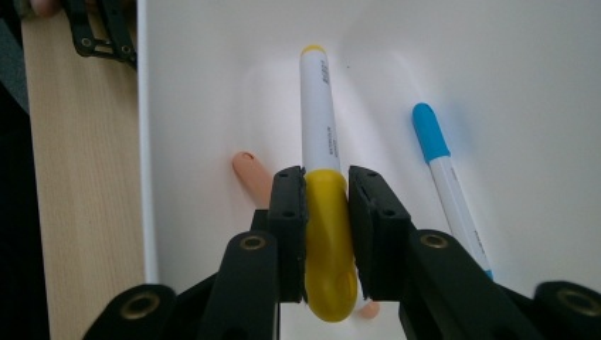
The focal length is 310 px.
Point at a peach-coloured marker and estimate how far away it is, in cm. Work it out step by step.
Pixel: (248, 176)
Opposite edges: (243, 186), (267, 169)
Apparent span = √((267 − 243)² + (186 − 169)²) = 29 px
Physical span ≈ 2.0 cm
Depth = focal length × physical span / apparent span = 310 × 2.0 / 29 = 21.4 cm
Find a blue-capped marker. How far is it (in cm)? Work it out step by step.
Pixel: (442, 176)
Opposite edges: (439, 196), (460, 188)
Apparent span = √((460 − 439)² + (196 − 188)²) = 22 px
Physical span ≈ 1.5 cm
Depth = focal length × physical span / apparent span = 310 × 1.5 / 22 = 21.1 cm
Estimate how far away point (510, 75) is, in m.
0.182
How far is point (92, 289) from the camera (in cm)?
19.2
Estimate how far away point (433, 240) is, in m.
0.071
